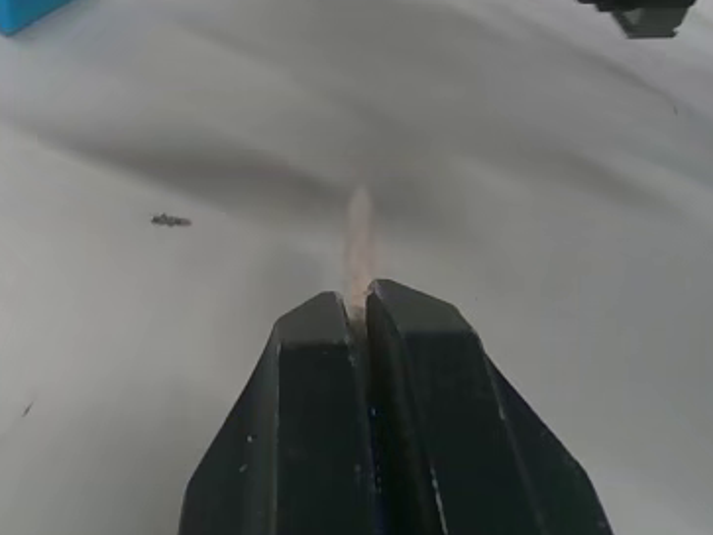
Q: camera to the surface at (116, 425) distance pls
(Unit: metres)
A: 0.121 m.
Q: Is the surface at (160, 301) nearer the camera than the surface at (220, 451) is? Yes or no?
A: No.
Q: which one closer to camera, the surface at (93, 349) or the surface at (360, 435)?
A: The surface at (360, 435).
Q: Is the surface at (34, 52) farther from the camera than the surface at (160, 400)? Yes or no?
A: Yes.
